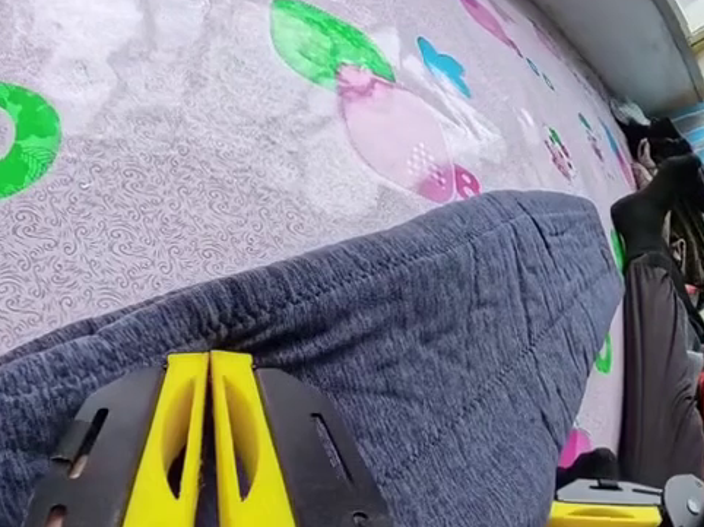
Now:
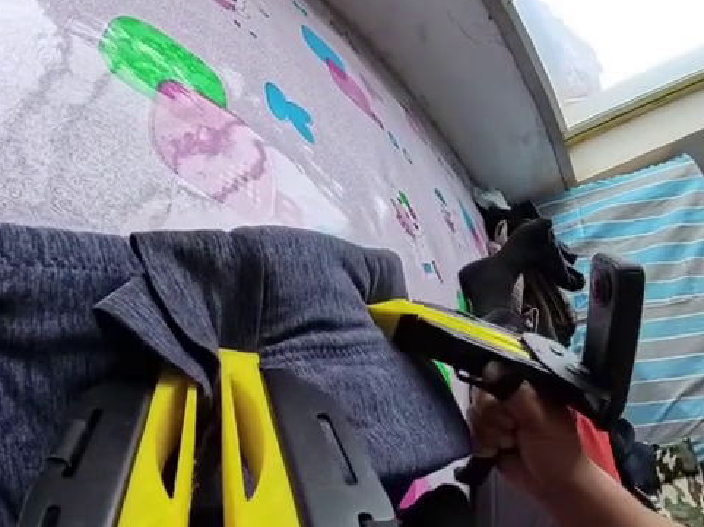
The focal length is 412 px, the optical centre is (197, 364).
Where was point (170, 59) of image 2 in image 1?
[333, 38]
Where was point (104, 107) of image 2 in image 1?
[302, 114]
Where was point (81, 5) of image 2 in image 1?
out of view
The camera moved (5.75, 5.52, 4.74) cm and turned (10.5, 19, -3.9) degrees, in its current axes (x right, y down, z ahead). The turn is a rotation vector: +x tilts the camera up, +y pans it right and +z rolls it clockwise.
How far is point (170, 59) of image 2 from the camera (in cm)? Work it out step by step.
In image 1: (333, 38)
Lens distortion: too large to triangulate
Depth by eye ~ 32.4 cm
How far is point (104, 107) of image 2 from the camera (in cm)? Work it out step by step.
In image 1: (302, 114)
Lens distortion: too large to triangulate
Depth by eye ~ 25.5 cm
